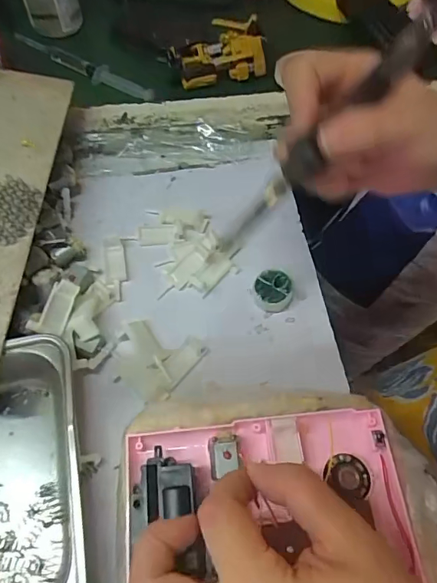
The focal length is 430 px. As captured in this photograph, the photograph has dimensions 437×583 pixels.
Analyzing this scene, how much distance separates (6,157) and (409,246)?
1.611ft

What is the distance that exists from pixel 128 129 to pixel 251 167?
0.13 meters

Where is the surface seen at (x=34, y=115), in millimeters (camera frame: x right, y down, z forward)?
(-161, -153, 378)

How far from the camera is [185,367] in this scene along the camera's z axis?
0.33 meters

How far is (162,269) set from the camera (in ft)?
1.23

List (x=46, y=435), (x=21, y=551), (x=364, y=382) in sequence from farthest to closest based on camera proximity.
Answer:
(x=364, y=382)
(x=46, y=435)
(x=21, y=551)

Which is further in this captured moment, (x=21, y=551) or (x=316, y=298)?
(x=316, y=298)

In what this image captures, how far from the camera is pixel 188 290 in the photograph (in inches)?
14.41

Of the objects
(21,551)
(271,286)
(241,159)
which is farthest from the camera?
(241,159)

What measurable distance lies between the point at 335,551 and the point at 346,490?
0.09 meters

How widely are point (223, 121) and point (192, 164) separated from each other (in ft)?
0.18

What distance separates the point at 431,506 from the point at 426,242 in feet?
1.30

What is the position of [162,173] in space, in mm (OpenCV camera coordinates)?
(-56, -117, 432)

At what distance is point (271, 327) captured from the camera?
35.3 centimetres

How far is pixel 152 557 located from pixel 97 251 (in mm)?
258

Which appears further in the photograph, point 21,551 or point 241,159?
point 241,159

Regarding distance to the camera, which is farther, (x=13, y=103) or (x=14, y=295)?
(x=13, y=103)

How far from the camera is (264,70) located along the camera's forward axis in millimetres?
495

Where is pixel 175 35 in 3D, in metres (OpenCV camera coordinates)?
(-0.058, -0.350, 0.595)

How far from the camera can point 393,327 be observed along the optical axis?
78.5 cm

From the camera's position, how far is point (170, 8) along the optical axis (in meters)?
0.57

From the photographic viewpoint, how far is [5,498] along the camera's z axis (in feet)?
0.94

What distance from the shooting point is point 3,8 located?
51.6cm
